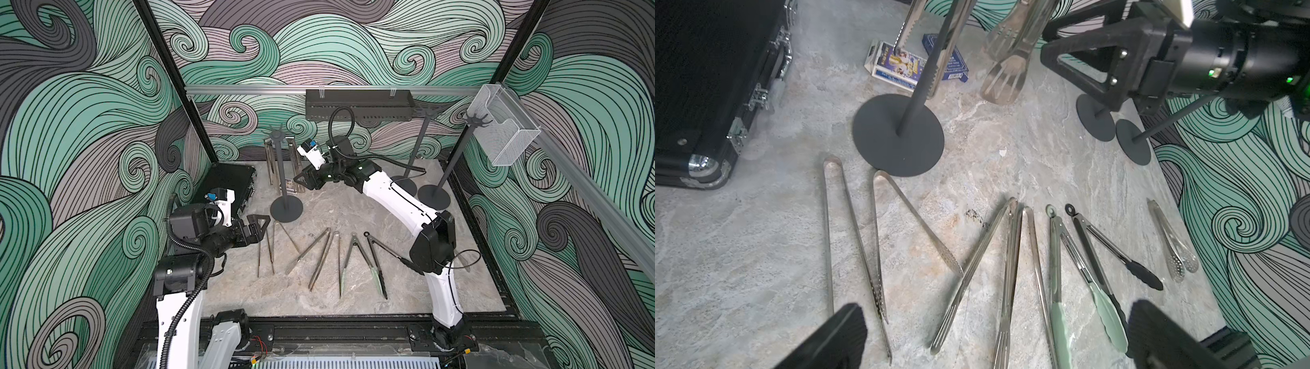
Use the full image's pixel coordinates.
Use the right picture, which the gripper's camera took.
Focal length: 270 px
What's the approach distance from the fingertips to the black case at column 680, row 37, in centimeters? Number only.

25.7

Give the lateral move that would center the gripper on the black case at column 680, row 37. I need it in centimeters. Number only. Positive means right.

-34.8

